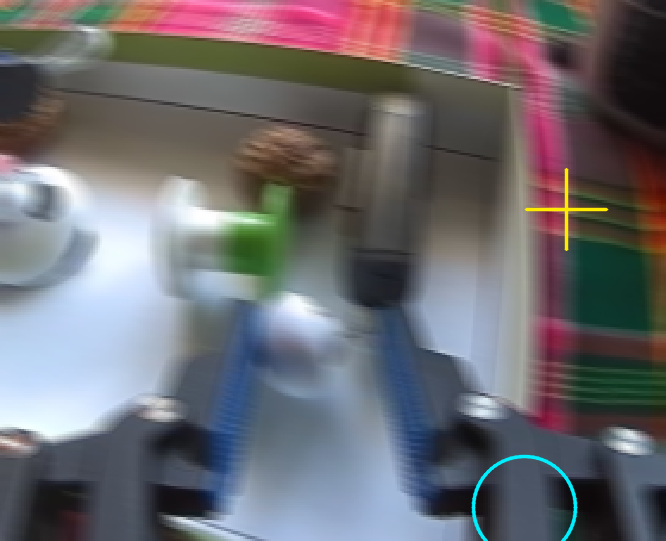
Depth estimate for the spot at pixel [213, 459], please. 7.7 cm.
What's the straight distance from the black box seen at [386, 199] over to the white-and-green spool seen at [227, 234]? 4.4 cm.
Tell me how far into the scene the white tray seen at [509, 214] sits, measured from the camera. 14.2 cm.
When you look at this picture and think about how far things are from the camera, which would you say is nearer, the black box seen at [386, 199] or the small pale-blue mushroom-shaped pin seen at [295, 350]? The small pale-blue mushroom-shaped pin.
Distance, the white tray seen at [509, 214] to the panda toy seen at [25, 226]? 15.0 cm.
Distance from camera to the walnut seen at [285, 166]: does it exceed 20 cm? No.
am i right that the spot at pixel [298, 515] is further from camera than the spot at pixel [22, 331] No.
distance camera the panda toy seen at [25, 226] 13.3 cm.
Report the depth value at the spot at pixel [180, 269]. 12.6 cm.
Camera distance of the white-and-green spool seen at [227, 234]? 12.7 cm.
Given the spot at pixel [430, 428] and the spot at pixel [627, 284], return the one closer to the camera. The spot at pixel [430, 428].
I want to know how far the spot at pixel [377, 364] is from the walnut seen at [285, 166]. 6.3 cm.
